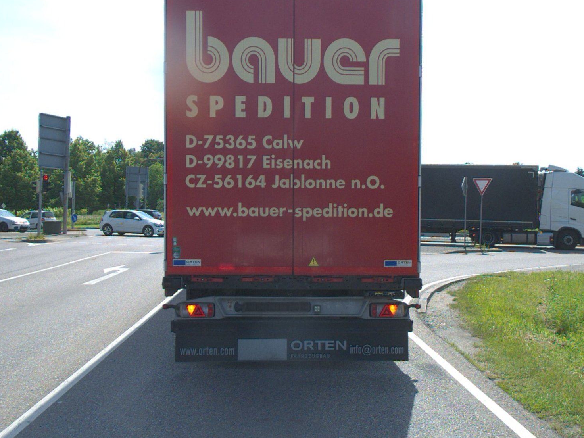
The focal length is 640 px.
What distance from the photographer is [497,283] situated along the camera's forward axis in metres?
15.5

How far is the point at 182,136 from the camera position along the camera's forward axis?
247 inches

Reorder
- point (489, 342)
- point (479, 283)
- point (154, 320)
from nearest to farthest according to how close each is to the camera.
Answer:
1. point (489, 342)
2. point (154, 320)
3. point (479, 283)

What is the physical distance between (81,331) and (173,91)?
3662 mm

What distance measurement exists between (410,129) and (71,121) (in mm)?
33015

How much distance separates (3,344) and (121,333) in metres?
1.37

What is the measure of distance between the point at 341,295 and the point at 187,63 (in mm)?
3688

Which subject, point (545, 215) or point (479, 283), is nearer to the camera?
point (479, 283)

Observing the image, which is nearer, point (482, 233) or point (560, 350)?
point (560, 350)

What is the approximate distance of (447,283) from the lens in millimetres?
14502

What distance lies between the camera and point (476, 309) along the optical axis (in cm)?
1101

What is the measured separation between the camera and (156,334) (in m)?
8.26

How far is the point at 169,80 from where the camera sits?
19.8ft

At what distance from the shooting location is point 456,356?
7138mm

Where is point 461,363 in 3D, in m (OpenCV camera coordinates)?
(1.78, 1.45, 6.72)

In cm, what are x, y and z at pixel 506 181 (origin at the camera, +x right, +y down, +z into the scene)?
(967, -160, 2881)

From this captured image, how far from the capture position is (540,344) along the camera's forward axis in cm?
767

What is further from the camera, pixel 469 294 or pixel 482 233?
pixel 482 233

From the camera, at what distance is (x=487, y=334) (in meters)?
8.70

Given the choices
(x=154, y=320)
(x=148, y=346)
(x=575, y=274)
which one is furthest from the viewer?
(x=575, y=274)

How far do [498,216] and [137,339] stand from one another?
2709 cm

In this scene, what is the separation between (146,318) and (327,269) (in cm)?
405

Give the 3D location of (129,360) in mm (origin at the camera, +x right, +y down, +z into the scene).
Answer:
(-1589, 1314, 6259)
